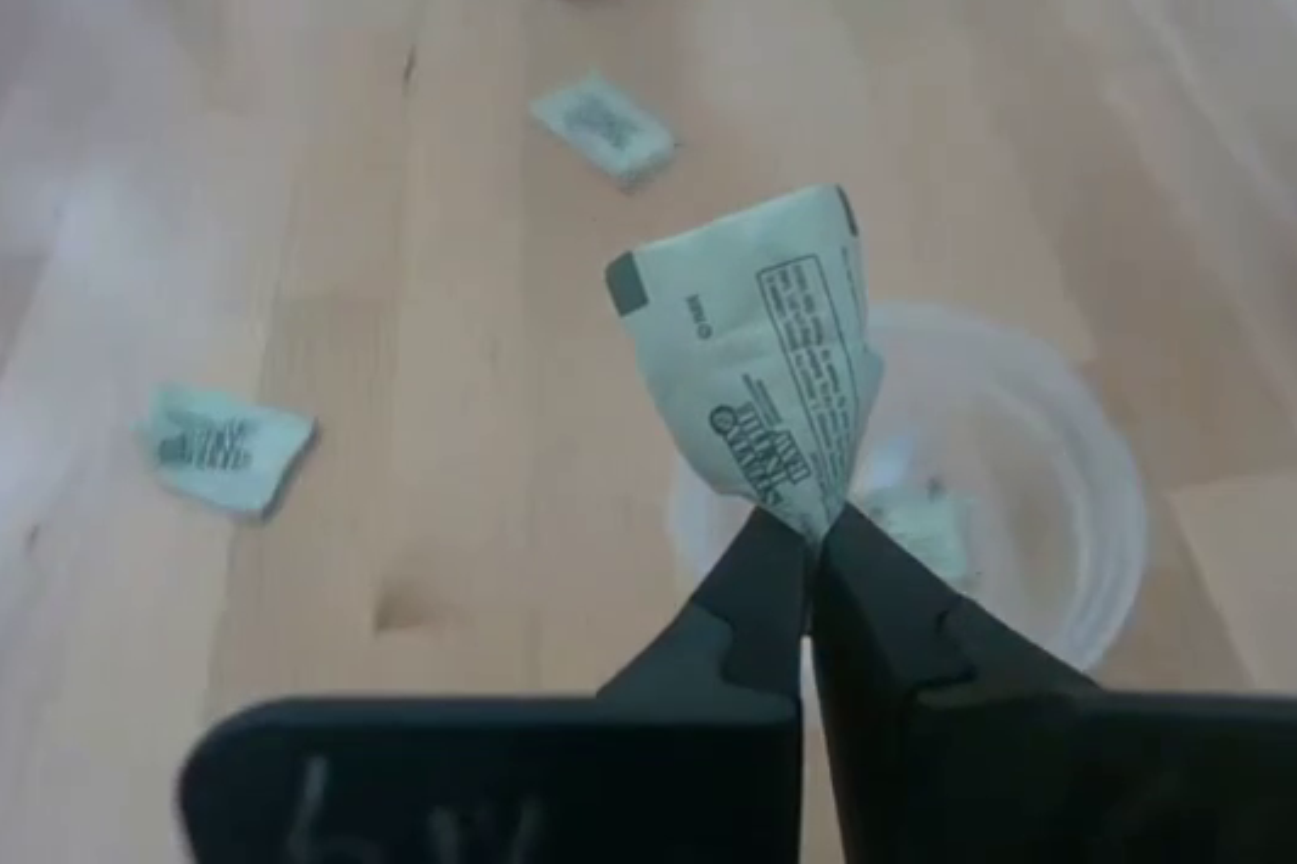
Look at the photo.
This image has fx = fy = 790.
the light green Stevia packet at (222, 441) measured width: 3.5 centimetres
